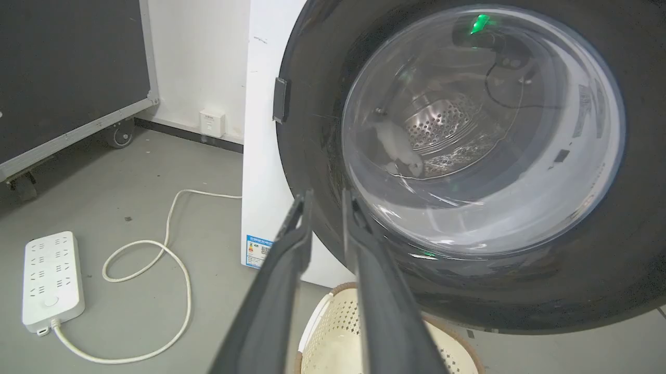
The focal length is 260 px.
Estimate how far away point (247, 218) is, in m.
0.540
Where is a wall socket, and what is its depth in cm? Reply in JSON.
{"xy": [211, 118], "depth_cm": 103.3}
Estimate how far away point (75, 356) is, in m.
0.436
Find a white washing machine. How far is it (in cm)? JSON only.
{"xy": [468, 108], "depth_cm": 38.8}
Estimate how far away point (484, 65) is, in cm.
35.1
